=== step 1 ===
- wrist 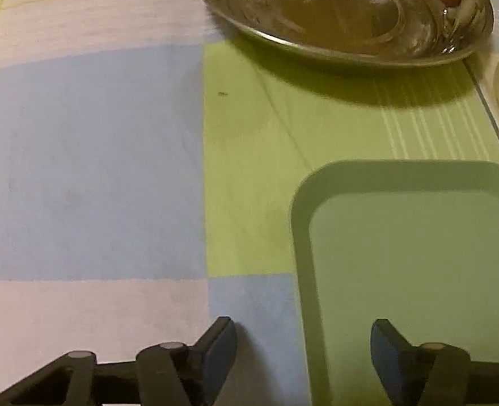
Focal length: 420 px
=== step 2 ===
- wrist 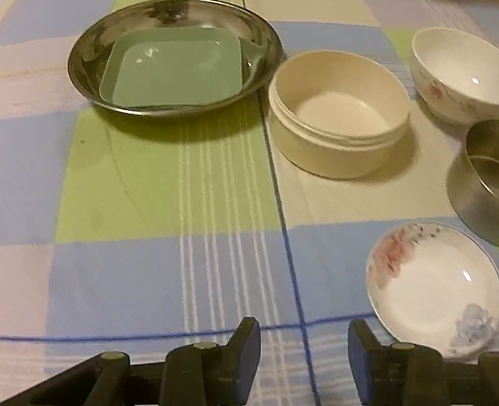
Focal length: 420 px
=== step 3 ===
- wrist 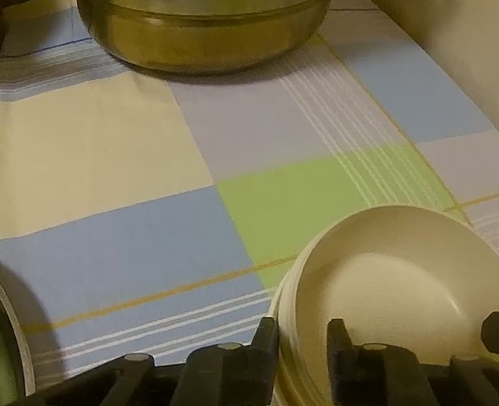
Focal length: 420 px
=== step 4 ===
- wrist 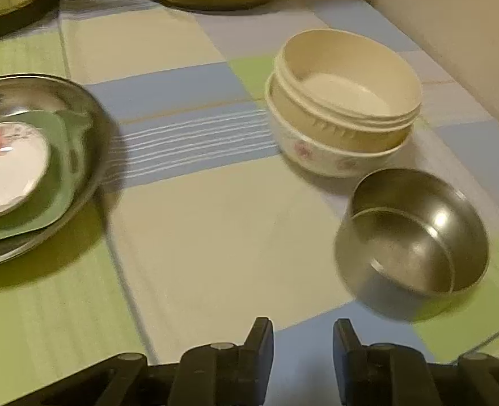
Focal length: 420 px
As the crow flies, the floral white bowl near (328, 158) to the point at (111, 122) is 20 cm.
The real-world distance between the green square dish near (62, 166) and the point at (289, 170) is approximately 19 cm.
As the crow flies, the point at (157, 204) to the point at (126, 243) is 4 cm.
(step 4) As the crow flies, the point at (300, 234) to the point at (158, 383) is 24 cm.
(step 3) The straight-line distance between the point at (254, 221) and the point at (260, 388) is 20 cm.
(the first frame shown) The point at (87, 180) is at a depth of 21 cm.
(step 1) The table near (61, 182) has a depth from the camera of 20 cm.
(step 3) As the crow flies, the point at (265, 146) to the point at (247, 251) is 9 cm.
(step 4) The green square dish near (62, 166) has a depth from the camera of 33 cm.
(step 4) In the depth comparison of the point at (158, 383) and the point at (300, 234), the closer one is the point at (158, 383).
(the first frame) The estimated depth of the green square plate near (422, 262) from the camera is 18 cm.
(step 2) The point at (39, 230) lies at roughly 30 cm from the camera.
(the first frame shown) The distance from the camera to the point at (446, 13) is 26 cm.
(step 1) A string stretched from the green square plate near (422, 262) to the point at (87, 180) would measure 17 cm.
